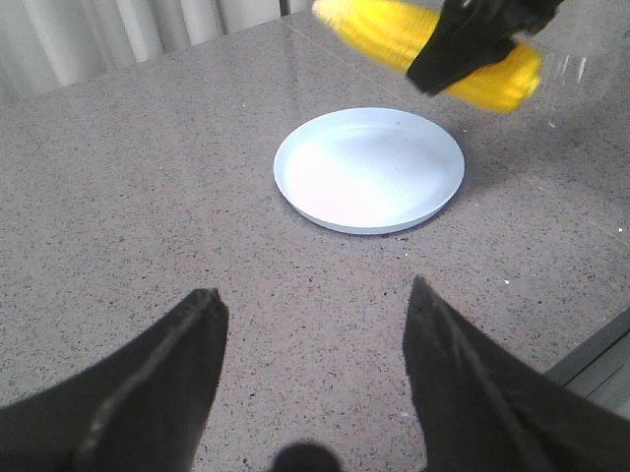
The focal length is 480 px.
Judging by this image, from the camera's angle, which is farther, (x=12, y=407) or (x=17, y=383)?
(x=17, y=383)

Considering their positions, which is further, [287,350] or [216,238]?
[216,238]

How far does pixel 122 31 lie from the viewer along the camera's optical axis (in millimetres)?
681

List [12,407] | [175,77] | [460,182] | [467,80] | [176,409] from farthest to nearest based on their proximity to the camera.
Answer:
1. [175,77]
2. [460,182]
3. [467,80]
4. [176,409]
5. [12,407]

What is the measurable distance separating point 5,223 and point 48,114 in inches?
7.84

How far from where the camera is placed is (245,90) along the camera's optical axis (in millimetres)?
621

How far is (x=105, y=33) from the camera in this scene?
0.676m

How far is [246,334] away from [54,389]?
0.297 meters

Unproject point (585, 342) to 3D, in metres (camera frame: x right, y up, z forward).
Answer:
(0.189, -0.090, 0.342)

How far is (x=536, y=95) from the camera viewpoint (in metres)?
0.561

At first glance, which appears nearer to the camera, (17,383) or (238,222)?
(17,383)

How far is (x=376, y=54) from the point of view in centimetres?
37.6

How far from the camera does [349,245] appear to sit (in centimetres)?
41.8

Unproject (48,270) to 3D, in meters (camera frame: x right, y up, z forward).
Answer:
(-0.232, -0.049, 0.423)

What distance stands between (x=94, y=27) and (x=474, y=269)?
0.593m

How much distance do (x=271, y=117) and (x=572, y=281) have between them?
0.359 m

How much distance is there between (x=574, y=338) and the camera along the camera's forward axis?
1.123 feet

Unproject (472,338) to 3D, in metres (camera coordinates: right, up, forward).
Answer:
(0.029, -0.023, 0.091)

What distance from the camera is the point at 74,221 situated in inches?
18.35

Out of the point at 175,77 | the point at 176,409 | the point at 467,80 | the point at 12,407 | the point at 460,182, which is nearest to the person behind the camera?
the point at 12,407

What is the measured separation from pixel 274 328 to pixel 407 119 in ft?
0.905

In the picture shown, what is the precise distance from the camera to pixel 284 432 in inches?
12.22

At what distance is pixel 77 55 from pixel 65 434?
70.8cm
